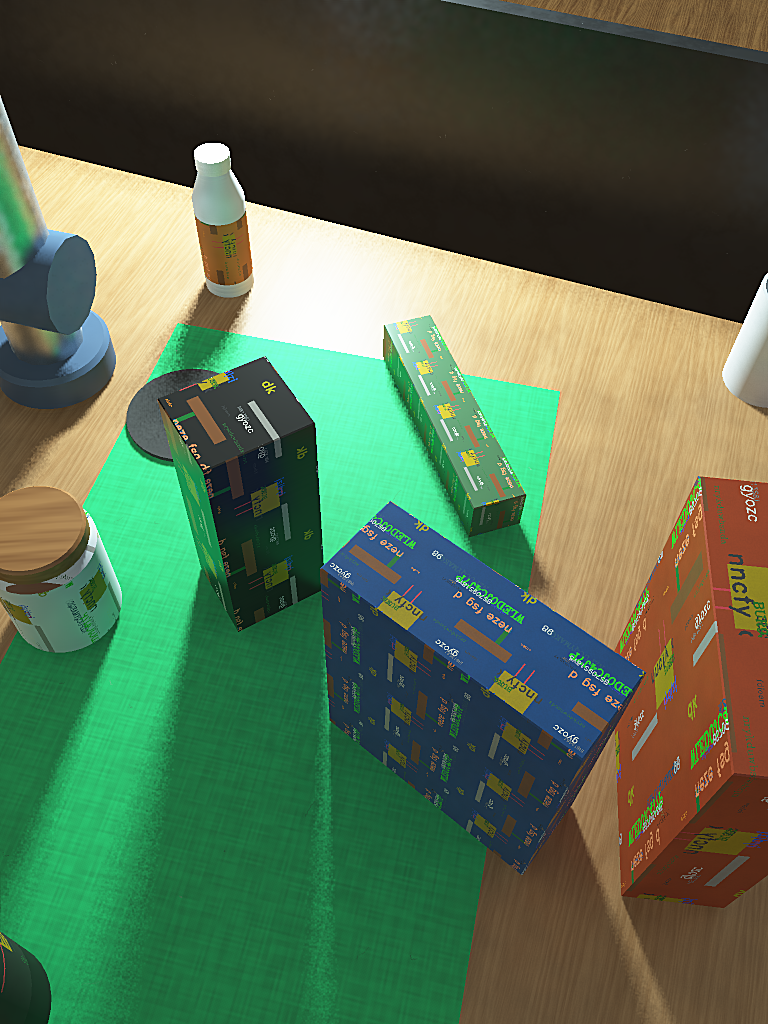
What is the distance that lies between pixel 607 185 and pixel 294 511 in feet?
1.76

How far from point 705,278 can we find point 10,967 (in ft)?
2.83

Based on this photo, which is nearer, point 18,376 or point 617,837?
point 617,837

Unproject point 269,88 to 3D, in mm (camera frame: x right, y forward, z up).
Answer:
(-120, 972, 442)

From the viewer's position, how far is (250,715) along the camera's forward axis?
0.64 m

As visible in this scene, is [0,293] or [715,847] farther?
[0,293]

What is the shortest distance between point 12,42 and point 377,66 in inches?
17.20

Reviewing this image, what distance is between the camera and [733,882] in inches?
20.87

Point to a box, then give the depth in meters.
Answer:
(466, 682), 0.452 meters

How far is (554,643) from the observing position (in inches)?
18.05

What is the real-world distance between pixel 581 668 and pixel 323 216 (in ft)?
2.53

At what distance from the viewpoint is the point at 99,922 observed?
563mm

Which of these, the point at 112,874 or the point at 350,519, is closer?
the point at 112,874

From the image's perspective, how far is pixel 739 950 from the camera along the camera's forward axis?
0.56 meters

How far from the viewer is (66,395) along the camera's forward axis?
789 millimetres

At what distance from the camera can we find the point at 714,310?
995 millimetres

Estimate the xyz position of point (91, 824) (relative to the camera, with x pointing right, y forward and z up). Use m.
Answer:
(-0.187, 0.597, -0.200)

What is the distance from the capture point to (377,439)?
789 mm
